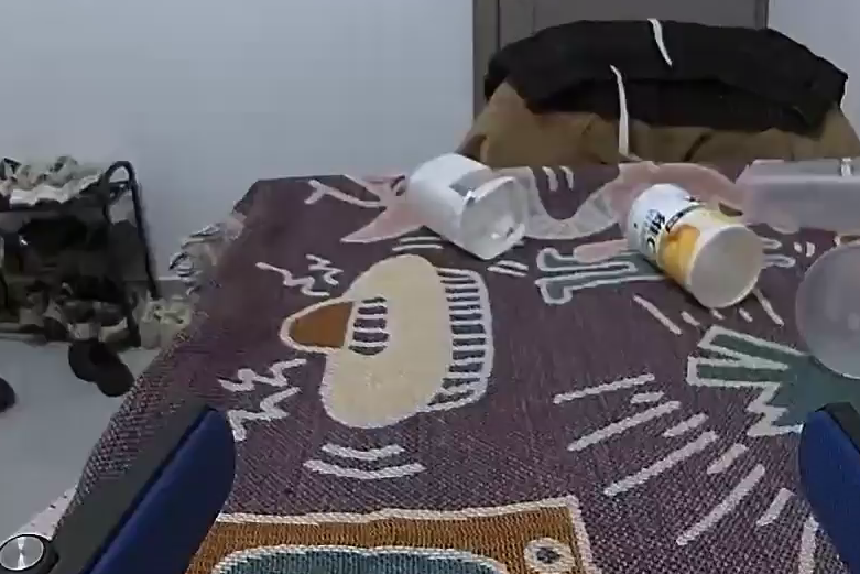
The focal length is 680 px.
If someone pokes the right side of the white cup at [469, 204] from the camera's perspective, does it slide closer or farther with respect to the paper cup at [692, 242]?
Farther
Which way does the shoe rack at [49, 248] travel if it's shoved inward, toward the photo's middle, right or left?
Right
To make the paper cup at [692, 242] bump the white cup at [469, 204] by a sideways shove, should the shove go rightward or leftward, as the camera sees it?
Leftward
